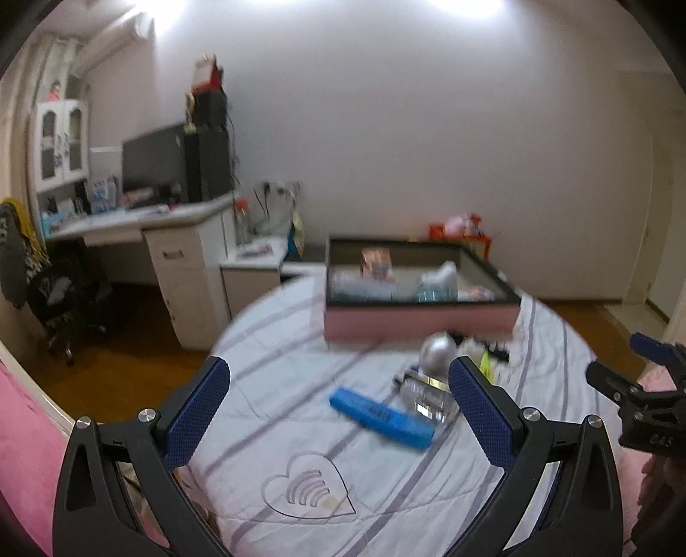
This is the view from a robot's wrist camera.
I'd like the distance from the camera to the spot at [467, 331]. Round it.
It's 33 cm away.
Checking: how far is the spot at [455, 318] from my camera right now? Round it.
Close to 32 cm.
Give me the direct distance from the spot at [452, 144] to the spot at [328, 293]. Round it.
Just about 140 cm.
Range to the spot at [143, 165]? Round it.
It's about 116 cm away.
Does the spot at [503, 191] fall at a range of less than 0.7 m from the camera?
no
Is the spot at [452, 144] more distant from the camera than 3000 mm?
no
